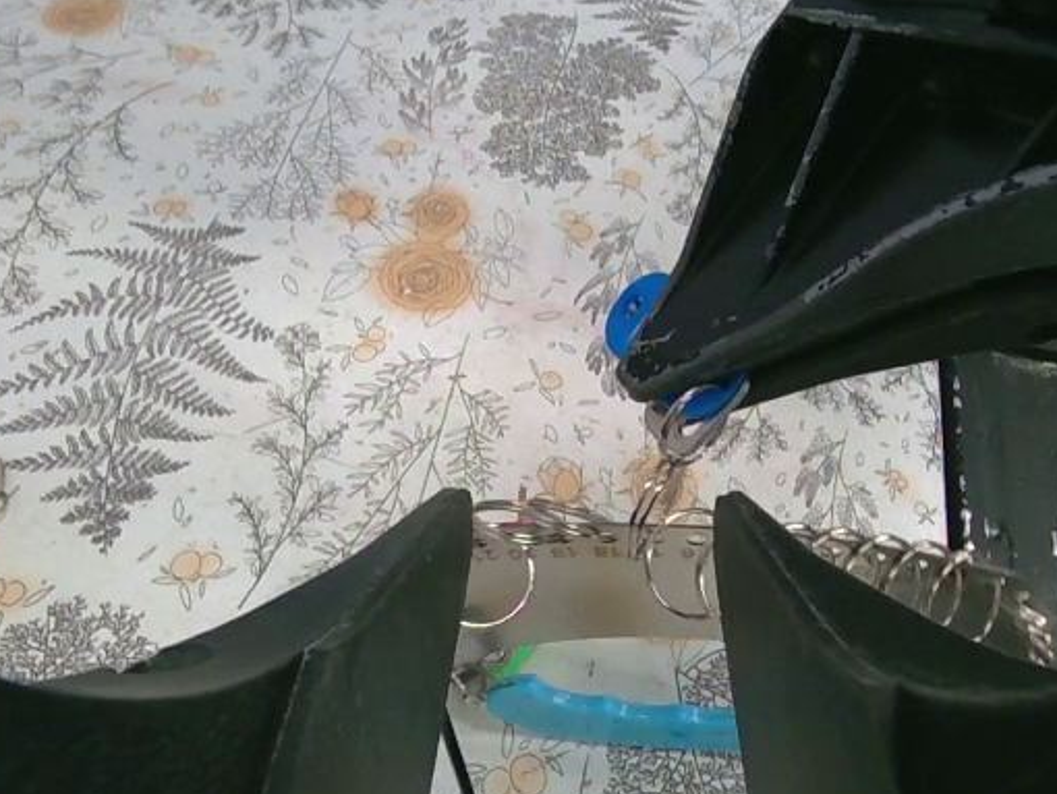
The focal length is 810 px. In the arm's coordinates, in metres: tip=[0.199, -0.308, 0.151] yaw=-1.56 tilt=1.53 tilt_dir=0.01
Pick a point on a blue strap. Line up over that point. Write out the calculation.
Blue strap: at (546, 712)
Where the gripper would land: (563, 615)
Gap right in the image ≈ 0.001 m
Gap up in the image ≈ -0.001 m
Image right, in the arm's axes = (cos(yaw), sin(yaw)) = (cos(-1.56), sin(-1.56)) = (0.011, -1.000)
Image up, in the arm's axes = (-sin(yaw), cos(yaw)) = (1.000, 0.011)
Move = gap right × image right + gap up × image up = 0.001 × (0.011, -1.000) + (-0.001) × (1.000, 0.011) = (-0.001, -0.001) m
Goal = tip + move = (0.199, -0.308) + (-0.001, -0.001) = (0.198, -0.309) m
Length of the move = √((-0.001)² + (-0.001)²) = 0.001 m
Lined up to begin with (within 0.02 m)? 0.001 < 0.02, so yes
